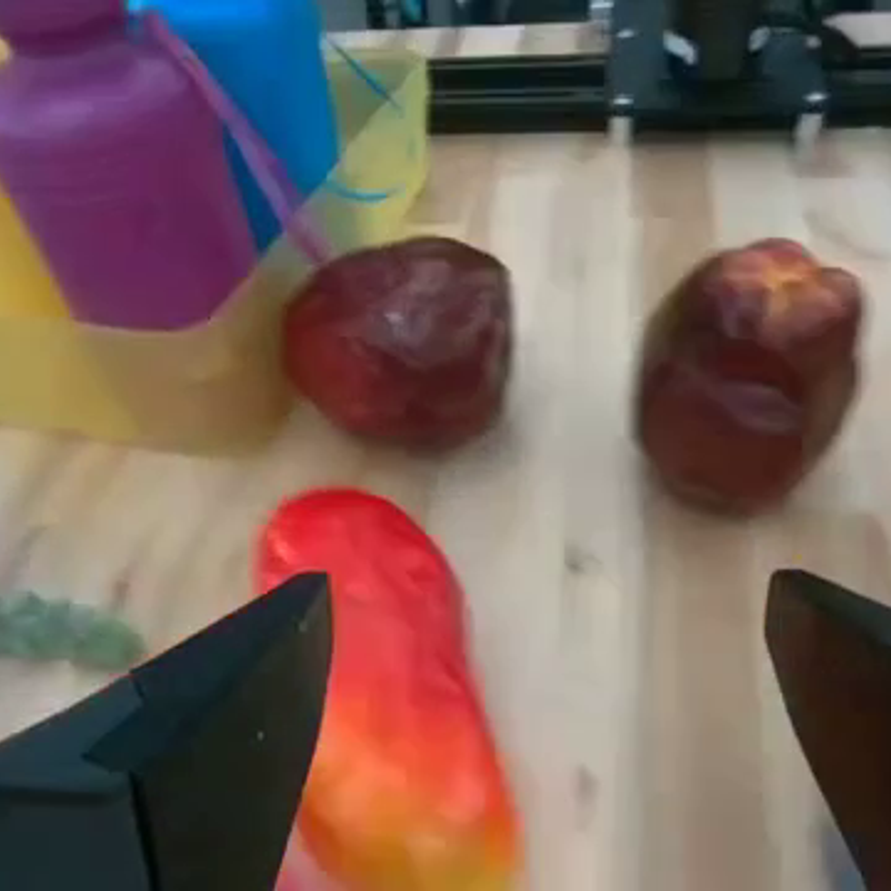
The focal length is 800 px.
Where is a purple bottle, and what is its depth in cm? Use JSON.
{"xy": [97, 124], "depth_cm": 23.2}
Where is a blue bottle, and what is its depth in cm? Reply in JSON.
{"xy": [263, 70], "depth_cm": 29.4}
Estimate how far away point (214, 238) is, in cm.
27.3
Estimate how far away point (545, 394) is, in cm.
32.8
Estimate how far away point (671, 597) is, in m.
0.256
